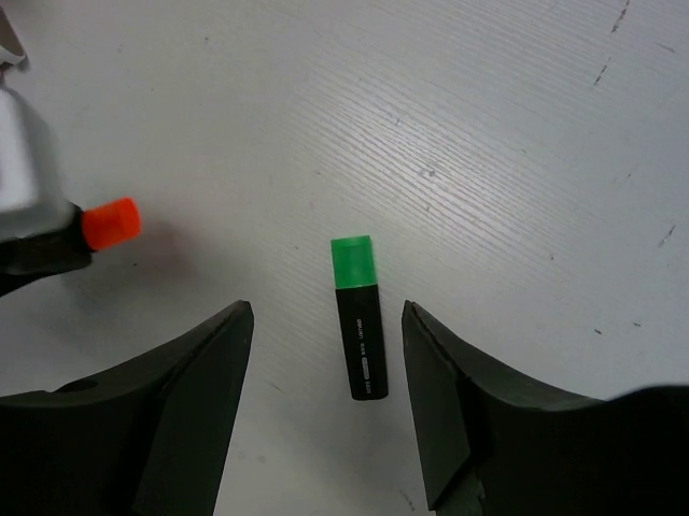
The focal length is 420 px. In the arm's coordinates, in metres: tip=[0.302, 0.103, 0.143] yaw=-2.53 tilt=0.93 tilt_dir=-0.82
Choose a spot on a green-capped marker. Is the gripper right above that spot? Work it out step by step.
Green-capped marker: at (352, 253)
Spot straight below the gripper: (369, 296)
Gap right in the picture ≈ -0.011 m
Gap up in the picture ≈ 0.027 m
Picture right, in the arm's axes = (cos(yaw), sin(yaw)) = (cos(-2.53), sin(-2.53)) = (-0.819, -0.574)
Picture up, in the arm's axes = (-sin(yaw), cos(yaw)) = (0.574, -0.819)
Move = gap right × picture right + gap up × picture up = -0.011 × (-0.819, -0.574) + 0.027 × (0.574, -0.819) = (0.025, -0.016) m
Target = tip + move = (0.302, 0.103) + (0.025, -0.016) = (0.327, 0.087) m
Length of the move = √(0.025² + (-0.016)²) = 0.030 m
Lined up (within 0.02 m)? 0.030 ≥ 0.02, so no
